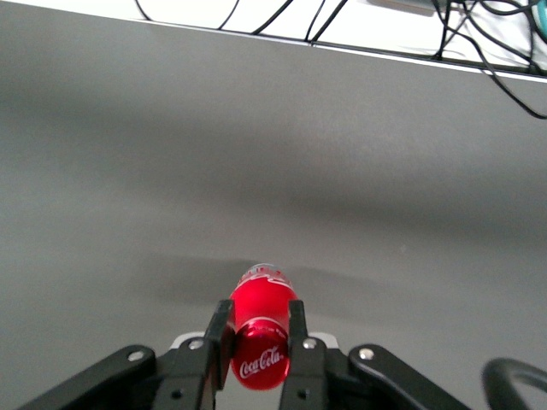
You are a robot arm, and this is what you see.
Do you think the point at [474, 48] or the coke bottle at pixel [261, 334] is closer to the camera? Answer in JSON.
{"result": "coke bottle at pixel [261, 334]"}
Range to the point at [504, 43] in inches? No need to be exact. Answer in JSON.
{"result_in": 15}
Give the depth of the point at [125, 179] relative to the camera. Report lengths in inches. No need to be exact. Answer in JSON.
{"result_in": 15}
